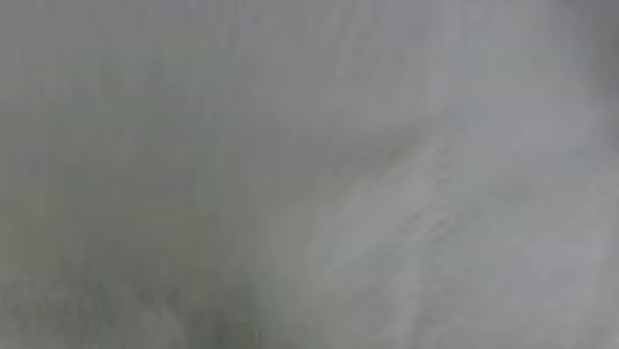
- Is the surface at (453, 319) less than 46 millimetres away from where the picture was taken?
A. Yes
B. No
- B
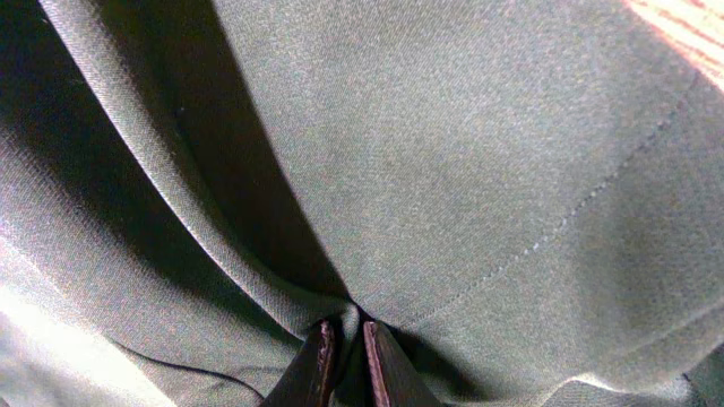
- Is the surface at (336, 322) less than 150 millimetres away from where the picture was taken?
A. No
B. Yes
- B
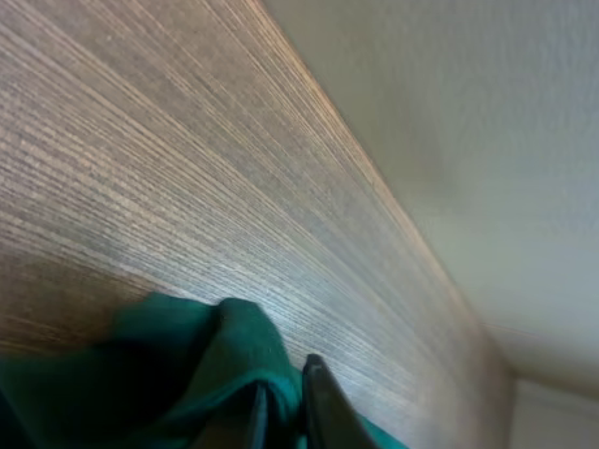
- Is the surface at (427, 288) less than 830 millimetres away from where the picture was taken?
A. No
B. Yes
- B
